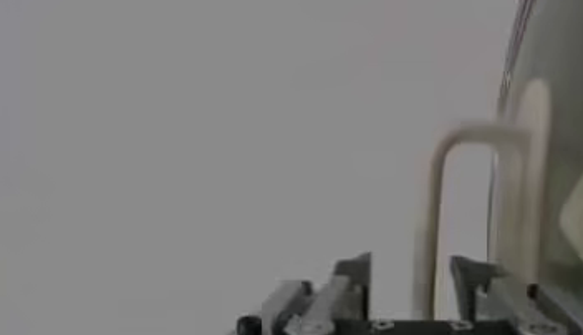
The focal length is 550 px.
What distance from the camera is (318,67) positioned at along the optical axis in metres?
0.535

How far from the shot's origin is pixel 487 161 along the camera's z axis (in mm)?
513

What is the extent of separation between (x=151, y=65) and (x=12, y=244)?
0.212 metres

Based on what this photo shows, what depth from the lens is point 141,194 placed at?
1.813 feet

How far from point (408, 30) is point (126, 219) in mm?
328

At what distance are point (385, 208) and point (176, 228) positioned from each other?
0.656 ft

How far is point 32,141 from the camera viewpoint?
56.4 centimetres

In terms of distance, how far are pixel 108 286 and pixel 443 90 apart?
37.1 centimetres

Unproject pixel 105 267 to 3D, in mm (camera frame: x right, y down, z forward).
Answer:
(-172, 94, 556)

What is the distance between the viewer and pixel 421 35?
1.725 feet

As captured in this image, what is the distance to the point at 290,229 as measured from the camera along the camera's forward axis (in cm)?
53.4

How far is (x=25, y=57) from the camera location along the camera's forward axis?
566mm

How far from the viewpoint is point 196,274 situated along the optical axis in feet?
1.785

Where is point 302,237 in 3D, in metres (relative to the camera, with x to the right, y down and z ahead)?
(0.012, 0.067, 0.532)

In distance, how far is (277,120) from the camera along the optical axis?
21.18 inches

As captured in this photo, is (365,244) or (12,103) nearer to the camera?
(365,244)

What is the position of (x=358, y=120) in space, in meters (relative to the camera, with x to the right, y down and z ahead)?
(0.067, -0.046, 0.529)

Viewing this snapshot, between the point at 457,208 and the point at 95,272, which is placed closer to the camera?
the point at 457,208

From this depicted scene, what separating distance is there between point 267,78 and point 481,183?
0.233 meters

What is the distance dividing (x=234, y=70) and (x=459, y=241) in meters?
0.275
